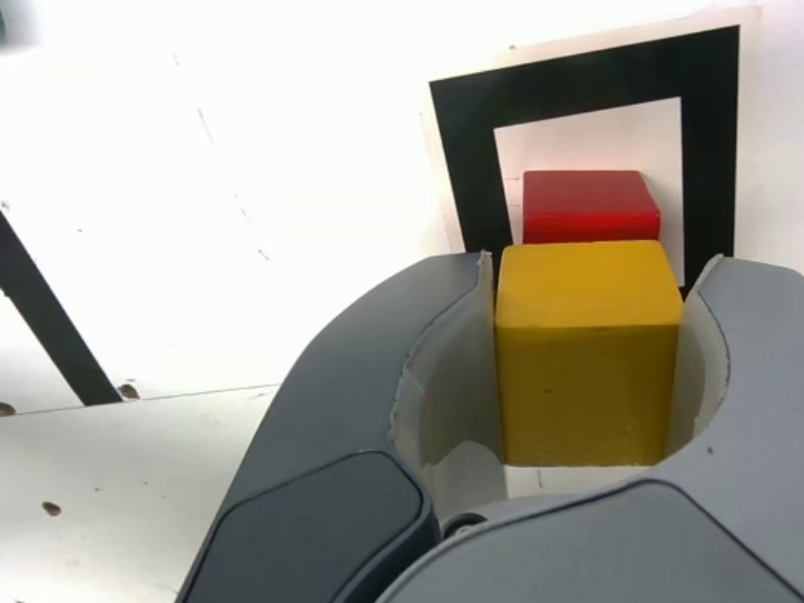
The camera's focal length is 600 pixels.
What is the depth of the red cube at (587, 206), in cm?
17.5
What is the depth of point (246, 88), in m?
0.197
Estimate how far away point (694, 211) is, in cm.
21.2
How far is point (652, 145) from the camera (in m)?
0.201
